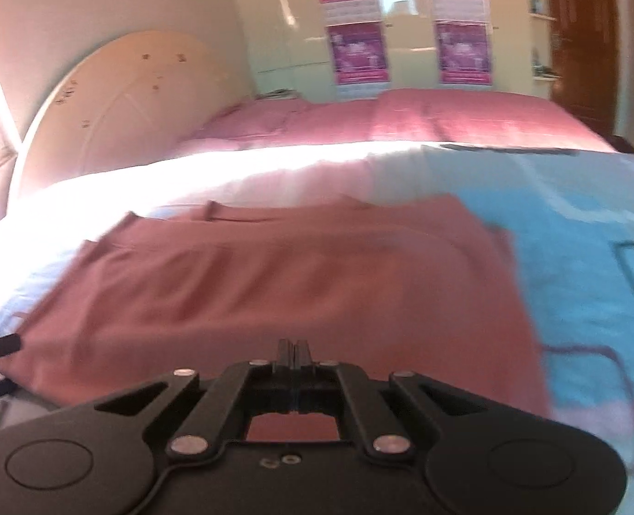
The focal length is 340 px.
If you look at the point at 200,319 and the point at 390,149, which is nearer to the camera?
the point at 200,319

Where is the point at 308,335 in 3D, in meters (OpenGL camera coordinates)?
(-0.006, -0.056, -0.243)

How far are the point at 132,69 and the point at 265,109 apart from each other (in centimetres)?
83.6

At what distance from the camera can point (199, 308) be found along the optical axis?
0.28 metres

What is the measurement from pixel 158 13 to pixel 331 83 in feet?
4.40

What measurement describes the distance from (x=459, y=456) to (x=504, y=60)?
274.4cm

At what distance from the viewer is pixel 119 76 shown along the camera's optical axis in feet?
3.42

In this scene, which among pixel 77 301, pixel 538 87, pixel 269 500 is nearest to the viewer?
pixel 269 500

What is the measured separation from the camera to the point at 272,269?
307 millimetres

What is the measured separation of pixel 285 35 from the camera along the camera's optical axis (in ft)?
6.88

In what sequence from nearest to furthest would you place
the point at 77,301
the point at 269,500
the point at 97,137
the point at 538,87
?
the point at 269,500 → the point at 77,301 → the point at 97,137 → the point at 538,87

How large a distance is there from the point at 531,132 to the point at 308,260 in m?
1.18

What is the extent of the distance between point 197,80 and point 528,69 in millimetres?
2290

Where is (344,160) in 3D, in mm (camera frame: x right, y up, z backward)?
(41, 137, -473)

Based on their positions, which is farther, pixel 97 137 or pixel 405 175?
pixel 97 137

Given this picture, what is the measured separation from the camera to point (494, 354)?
7.99 inches

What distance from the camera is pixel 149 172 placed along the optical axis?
1.906 ft

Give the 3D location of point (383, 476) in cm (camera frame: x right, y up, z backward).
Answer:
(1.2, -3.7, -4.9)

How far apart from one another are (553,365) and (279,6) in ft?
8.53

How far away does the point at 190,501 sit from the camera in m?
0.04

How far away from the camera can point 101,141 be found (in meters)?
1.01

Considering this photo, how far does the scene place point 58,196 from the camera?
0.60 m
